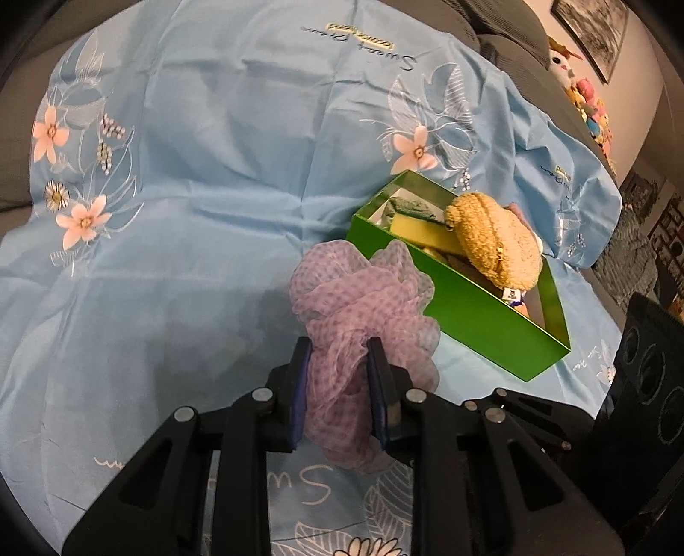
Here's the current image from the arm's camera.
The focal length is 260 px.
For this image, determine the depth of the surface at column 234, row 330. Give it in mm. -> Roughly 205mm.
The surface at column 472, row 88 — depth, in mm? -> 300mm, roughly.
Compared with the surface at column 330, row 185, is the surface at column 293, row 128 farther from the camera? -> No.
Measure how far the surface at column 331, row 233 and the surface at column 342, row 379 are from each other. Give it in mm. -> About 226mm, straight-line.
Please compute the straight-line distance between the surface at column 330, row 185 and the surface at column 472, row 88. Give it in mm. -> Somewhere around 291mm.
